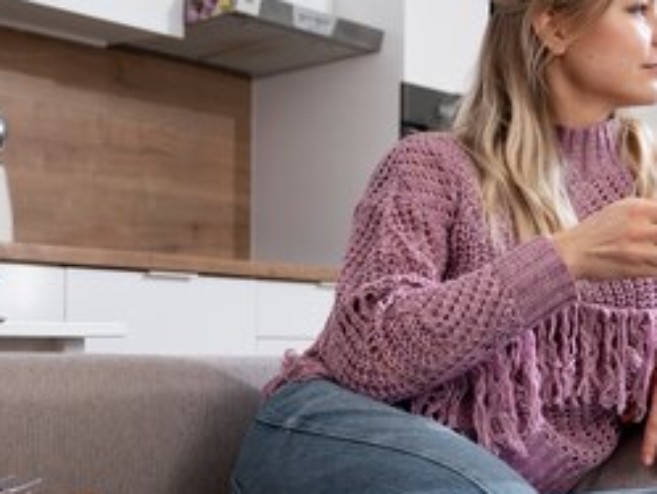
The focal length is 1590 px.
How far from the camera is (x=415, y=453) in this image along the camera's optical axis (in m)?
1.66

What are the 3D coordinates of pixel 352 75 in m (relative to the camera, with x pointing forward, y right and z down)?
(4.96, 0.07, -0.53)

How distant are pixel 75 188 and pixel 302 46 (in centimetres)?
79

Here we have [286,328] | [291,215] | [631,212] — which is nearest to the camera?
[631,212]

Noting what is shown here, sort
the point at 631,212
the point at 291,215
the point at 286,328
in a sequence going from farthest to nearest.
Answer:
the point at 291,215 → the point at 286,328 → the point at 631,212

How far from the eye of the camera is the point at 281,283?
13.9 feet

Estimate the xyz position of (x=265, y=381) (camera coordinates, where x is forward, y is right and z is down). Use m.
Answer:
(2.13, -0.08, 0.18)

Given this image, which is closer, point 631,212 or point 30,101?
point 631,212

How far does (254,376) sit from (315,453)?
1.29 feet

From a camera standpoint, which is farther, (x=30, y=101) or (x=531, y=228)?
(x=30, y=101)

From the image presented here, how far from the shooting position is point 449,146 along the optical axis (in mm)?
1992

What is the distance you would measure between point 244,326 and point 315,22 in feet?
3.34

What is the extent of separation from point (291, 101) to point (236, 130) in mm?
211

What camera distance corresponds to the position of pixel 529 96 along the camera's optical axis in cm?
208

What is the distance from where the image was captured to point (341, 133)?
497 cm

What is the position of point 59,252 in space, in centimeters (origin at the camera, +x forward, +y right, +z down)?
(360, -59, 1)

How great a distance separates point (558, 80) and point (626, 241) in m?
0.45

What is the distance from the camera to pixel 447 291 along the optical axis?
176 cm

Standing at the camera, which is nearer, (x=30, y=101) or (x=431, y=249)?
(x=431, y=249)

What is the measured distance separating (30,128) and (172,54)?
0.58 metres

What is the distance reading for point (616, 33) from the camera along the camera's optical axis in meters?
2.05

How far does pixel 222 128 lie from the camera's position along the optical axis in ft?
17.0

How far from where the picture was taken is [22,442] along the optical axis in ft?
5.83
